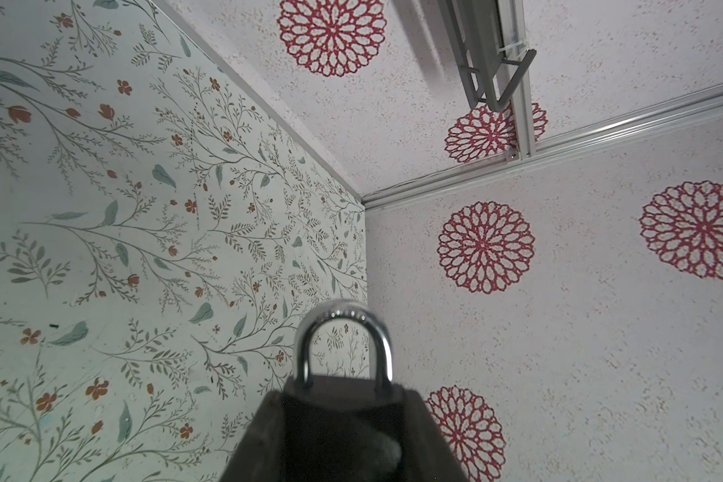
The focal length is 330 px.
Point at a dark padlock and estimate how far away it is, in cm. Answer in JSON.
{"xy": [342, 414], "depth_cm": 8.1}
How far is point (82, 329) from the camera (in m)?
0.292
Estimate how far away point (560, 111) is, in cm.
66.2
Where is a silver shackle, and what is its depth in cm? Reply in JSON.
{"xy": [339, 308], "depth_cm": 9.3}
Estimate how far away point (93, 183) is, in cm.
32.4
